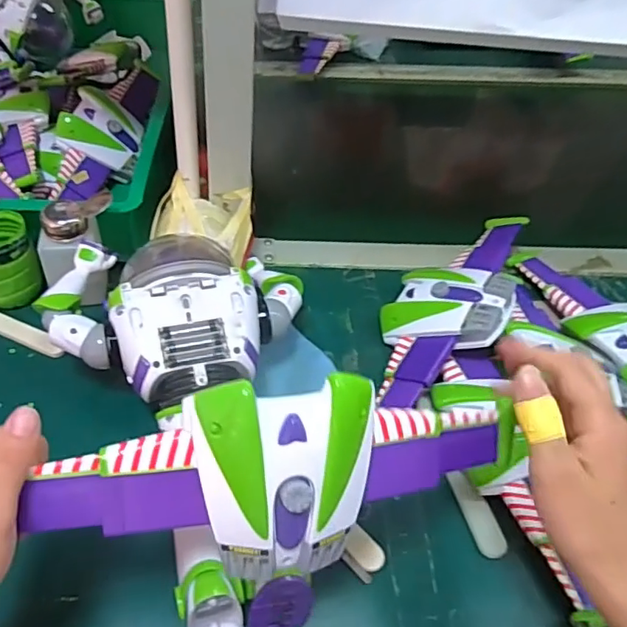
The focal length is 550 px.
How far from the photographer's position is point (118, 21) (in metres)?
0.834

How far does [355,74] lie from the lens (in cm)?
90.6

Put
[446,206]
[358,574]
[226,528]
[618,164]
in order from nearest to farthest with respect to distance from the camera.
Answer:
[226,528], [358,574], [618,164], [446,206]

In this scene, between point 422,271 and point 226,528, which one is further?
point 422,271

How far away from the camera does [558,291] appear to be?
60.0 cm

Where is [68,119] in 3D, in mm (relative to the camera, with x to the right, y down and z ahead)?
(-285, -226, 602)

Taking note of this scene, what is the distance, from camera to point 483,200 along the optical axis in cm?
163.2

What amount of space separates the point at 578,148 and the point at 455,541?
48.34 inches

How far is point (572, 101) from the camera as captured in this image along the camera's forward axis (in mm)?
1335

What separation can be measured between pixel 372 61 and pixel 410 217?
2.589ft

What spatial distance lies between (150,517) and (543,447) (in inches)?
7.90

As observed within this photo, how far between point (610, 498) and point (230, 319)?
0.875ft

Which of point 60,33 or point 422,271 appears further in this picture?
point 60,33

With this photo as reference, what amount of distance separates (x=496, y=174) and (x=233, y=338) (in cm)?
132.6

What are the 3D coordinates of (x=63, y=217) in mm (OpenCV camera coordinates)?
(-225, -86, 465)

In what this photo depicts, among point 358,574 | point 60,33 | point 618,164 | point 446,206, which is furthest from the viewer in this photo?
point 446,206

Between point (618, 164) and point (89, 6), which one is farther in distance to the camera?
point (618, 164)

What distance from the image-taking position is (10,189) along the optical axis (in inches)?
20.99

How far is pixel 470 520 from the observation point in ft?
1.462

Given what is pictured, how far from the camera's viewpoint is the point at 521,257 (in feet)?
2.152

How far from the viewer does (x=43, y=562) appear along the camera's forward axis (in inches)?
13.91

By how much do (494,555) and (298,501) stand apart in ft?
0.774

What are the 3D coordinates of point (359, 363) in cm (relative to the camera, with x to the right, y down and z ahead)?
(4.1, 4.8, 53.3)
